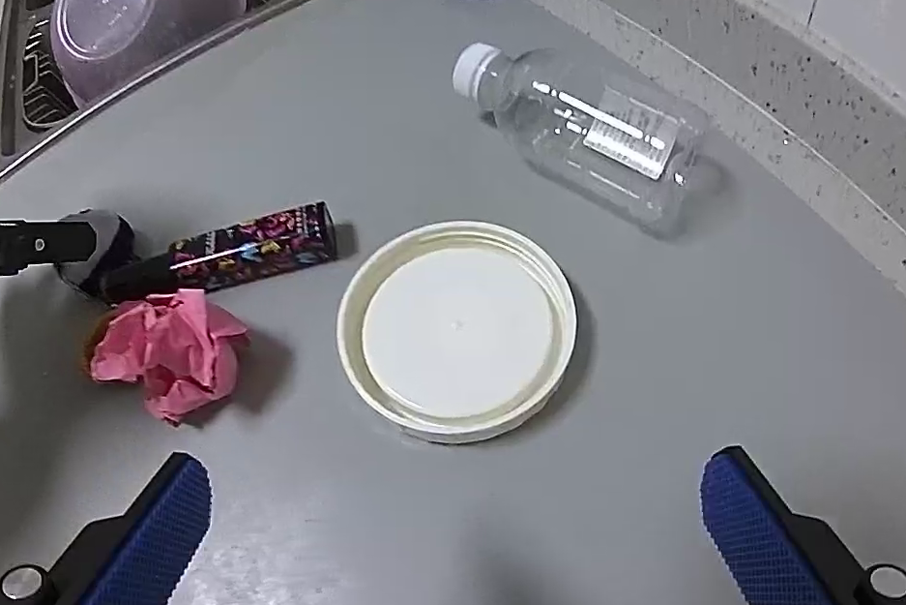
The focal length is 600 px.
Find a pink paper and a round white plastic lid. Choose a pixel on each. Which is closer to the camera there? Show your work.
Pink paper: at (174, 343), depth ≈ 21.1 cm
Round white plastic lid: at (459, 317), depth ≈ 24.4 cm
Comparison: 21.1 < 24.4
Answer: pink paper
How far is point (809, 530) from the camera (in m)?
0.08
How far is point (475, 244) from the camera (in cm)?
25.9
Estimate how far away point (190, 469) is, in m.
0.10
